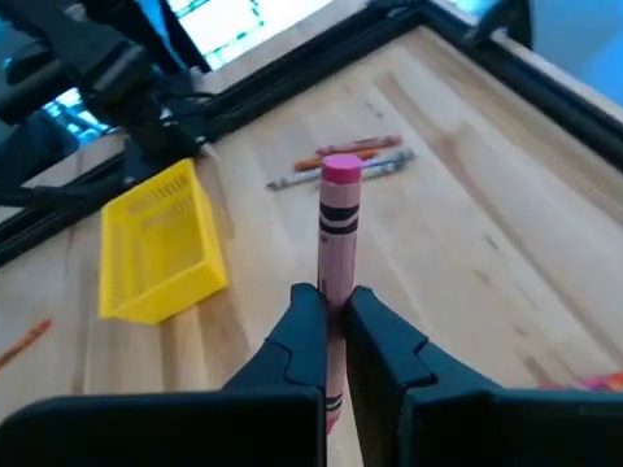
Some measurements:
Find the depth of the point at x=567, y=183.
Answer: Approximately 32.7 centimetres.
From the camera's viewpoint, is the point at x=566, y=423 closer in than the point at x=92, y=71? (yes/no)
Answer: Yes
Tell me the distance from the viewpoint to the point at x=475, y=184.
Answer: Estimated at 35.9 centimetres.
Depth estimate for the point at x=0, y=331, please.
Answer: Depth: 49.5 centimetres.
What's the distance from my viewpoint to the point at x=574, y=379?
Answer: Maybe 25.4 centimetres.
